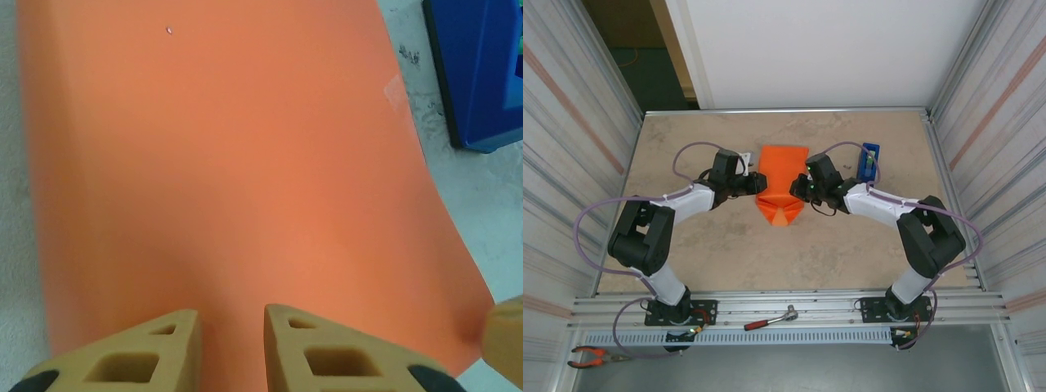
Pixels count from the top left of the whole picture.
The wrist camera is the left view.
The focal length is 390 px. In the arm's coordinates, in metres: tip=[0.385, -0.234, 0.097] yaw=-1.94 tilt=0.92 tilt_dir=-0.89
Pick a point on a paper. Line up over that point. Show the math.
Paper: at (230, 144)
Spot straight below the gripper: (202, 320)
Error right in the image ≈ 0.008 m
Error up in the image ≈ 0.052 m
Image right, in the arm's axes = (cos(yaw), sin(yaw)) = (cos(-1.94), sin(-1.94)) = (-0.361, -0.933)
Image up, in the arm's axes = (-sin(yaw), cos(yaw)) = (0.933, -0.361)
Move = error right × image right + error up × image up = 0.008 × (-0.361, -0.933) + 0.052 × (0.933, -0.361) = (0.046, -0.026) m
New position = tip + move = (0.385, -0.234) + (0.046, -0.026) = (0.431, -0.260) m
Length of the move = √(0.046² + (-0.026)²) = 0.053 m
Lined up already (within 0.02 m)? 0.053 ≥ 0.02, so no
